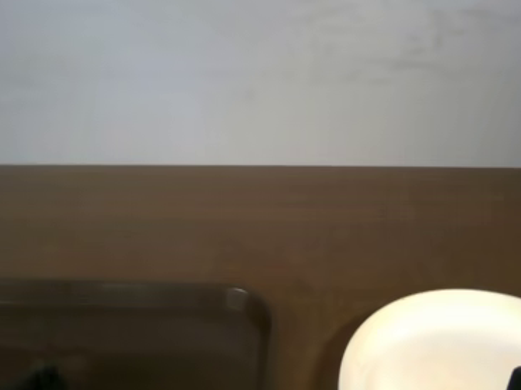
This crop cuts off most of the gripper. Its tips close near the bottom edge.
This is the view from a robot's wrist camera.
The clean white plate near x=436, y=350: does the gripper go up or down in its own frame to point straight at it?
down

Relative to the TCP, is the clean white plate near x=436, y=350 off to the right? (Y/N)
Y

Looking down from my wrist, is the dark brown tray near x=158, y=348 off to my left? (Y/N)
Y

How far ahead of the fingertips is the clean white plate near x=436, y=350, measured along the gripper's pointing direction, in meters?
0.180 meters

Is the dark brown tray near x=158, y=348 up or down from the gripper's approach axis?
down

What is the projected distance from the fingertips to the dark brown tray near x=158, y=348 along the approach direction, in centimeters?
19.5 centimeters

